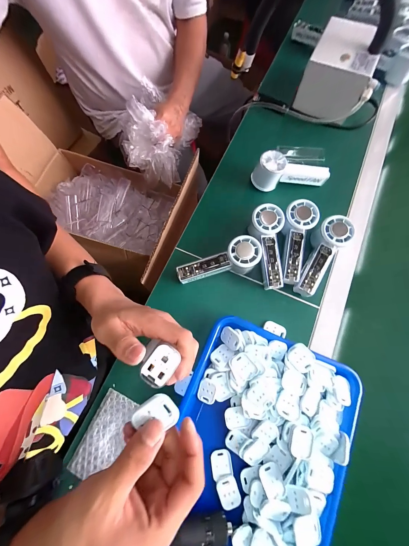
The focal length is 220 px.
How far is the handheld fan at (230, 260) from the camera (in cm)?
41.0
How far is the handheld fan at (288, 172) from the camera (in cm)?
45.6
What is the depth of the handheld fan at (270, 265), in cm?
40.5
